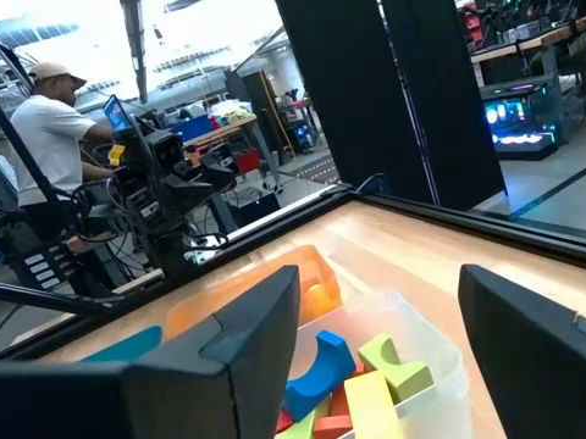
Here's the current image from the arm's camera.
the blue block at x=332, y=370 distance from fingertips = 22 centimetres
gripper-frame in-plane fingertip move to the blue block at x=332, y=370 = left: 2 centimetres and down: 16 centimetres
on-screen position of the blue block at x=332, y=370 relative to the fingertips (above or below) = below
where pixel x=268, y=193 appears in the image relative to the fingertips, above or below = above
